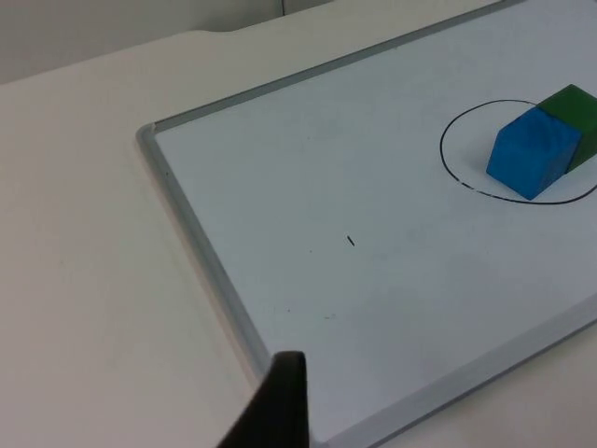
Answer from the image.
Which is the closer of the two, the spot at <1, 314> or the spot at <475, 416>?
spot at <475, 416>
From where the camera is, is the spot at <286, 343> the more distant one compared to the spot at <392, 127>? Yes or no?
No
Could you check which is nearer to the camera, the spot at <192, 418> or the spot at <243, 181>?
spot at <192, 418>
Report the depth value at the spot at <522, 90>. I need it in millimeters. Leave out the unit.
607
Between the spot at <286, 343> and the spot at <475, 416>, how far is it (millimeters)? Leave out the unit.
140
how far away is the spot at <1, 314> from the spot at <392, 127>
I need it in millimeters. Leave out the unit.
391
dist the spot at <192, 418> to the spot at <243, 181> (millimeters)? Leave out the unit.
230
